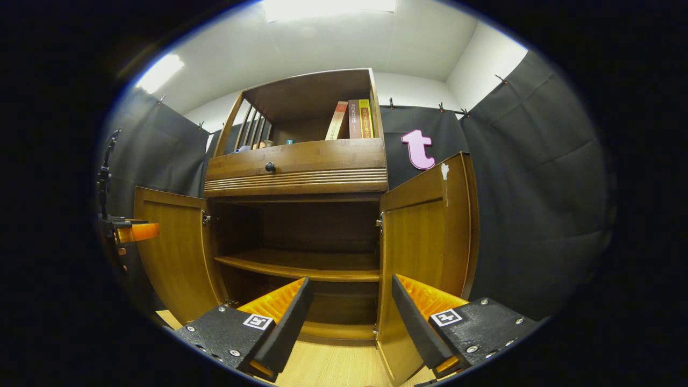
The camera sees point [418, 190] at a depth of 7.8 inches.
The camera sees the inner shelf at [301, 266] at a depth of 19.4 inches.
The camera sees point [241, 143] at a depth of 28.9 inches.
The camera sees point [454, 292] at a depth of 4.0 inches.
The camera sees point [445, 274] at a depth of 4.8 inches.
